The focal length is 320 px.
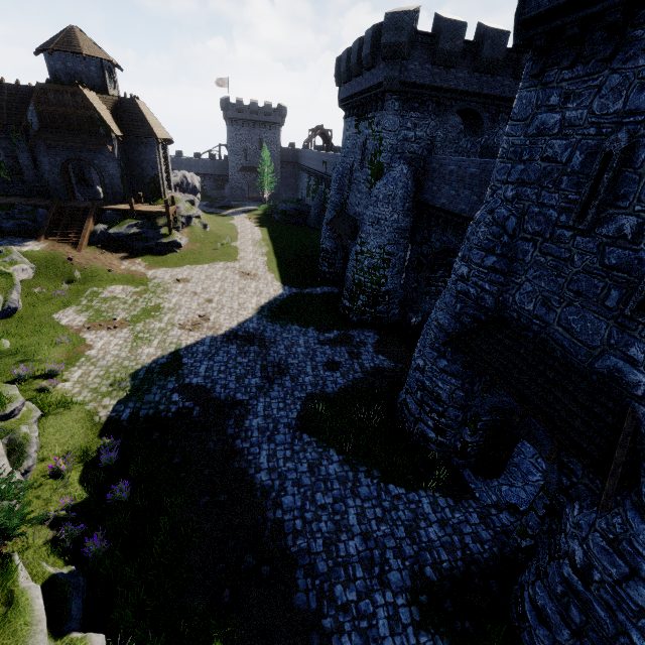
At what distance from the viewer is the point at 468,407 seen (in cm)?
1230

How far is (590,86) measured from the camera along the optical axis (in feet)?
25.2

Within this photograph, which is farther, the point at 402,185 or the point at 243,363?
the point at 402,185

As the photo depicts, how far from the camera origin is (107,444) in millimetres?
12156

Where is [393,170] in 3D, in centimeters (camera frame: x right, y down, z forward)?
(432, -923, 1962)

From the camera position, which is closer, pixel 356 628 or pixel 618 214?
pixel 618 214

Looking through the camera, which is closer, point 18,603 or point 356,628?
point 18,603

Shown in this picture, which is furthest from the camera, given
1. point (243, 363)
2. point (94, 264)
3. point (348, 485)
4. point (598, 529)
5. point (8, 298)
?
point (94, 264)

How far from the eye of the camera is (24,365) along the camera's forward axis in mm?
14805

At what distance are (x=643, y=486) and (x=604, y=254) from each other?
196 inches

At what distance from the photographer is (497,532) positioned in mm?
10758

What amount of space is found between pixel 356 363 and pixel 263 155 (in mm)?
50322

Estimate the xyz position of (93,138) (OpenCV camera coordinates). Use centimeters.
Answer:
(-2003, -1607, 2817)

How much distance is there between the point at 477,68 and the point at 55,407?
25968 mm

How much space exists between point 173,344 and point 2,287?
11278mm

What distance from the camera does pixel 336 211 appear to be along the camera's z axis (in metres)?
28.3

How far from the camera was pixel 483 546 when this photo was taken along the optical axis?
10.4 m

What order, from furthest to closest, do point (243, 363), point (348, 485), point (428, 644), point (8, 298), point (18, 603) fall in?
point (8, 298) > point (243, 363) > point (348, 485) > point (428, 644) > point (18, 603)

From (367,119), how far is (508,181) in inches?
584

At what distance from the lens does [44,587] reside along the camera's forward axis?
7.53 metres

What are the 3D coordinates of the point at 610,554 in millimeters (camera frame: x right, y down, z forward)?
(5932, 4789, 6648)

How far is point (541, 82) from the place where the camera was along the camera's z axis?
8930 millimetres

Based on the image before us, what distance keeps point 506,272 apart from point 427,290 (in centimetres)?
1160
